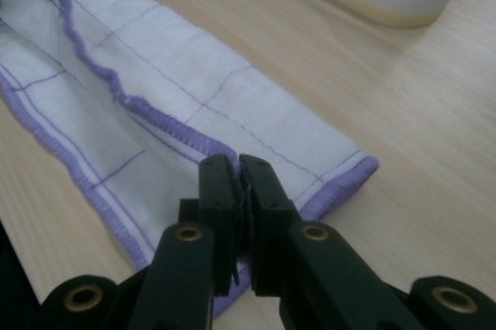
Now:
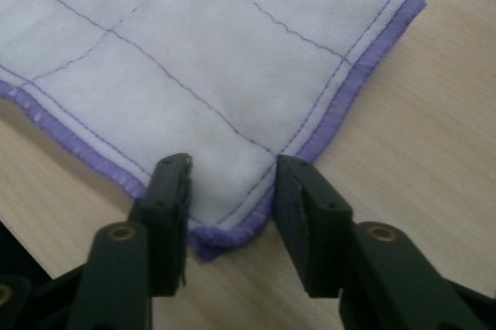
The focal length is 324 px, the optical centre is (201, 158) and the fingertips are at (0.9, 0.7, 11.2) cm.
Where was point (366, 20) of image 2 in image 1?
[336, 160]
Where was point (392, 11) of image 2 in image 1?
[356, 161]
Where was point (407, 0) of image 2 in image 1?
[366, 158]
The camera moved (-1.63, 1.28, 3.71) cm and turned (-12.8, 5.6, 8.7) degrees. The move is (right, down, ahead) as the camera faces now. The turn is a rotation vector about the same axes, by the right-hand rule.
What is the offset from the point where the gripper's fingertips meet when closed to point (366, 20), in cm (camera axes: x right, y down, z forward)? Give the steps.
Same point in image 1: (336, 160)
Lens distortion: small
Without the rotation = (336, 160) rotated by (12.8, -5.6, -8.7) degrees = (297, 70)
Shift in x = 297 - 366 = -69 px
Pixels from centre = 297 - 201 = 96 px
Depth = (focal length * move right - pixels from centre * move ahead) / shift = (324 * (-1.63) - 96 * 3.71) / (-69) = (-528.12 - 356.16) / (-69) = -884.28 / (-69) = 12.8 cm
Right of the camera = (x - centre x) * depth / focal length = (366 - 201) * 12.8 / 324 = 6.5 cm
Down from the camera = (y - centre y) * depth / focal length = (20 - 158) * 12.8 / 324 = -5.5 cm
Offset = (right, down, depth) - fingertips = (6.5, -5.5, 12.8) - (0.9, 0.7, 11.2) = (5.6, -6.2, 1.6) cm
Between the fingers? no
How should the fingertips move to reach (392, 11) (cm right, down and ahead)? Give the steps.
Same point in image 1: (356, 161)
Lens distortion: small
Without the rotation = (356, 161) rotated by (12.8, -5.6, -8.7) degrees = (316, 68)
Shift in x = 316 - 392 = -76 px
Pixels from centre = 316 - 201 = 115 px
Depth = (focal length * move right - pixels from centre * move ahead) / shift = (324 * (-1.63) - 115 * 3.71) / (-76) = (-528.12 - 426.65) / (-76) = -954.77 / (-76) = 12.6 cm
Right of the camera = (x - centre x) * depth / focal length = (392 - 201) * 12.6 / 324 = 7.4 cm
Down from the camera = (y - centre y) * depth / focal length = (11 - 158) * 12.6 / 324 = -5.7 cm
Offset = (right, down, depth) - fingertips = (7.4, -5.7, 12.6) - (0.9, 0.7, 11.2) = (6.5, -6.4, 1.4) cm
Between the fingers? no
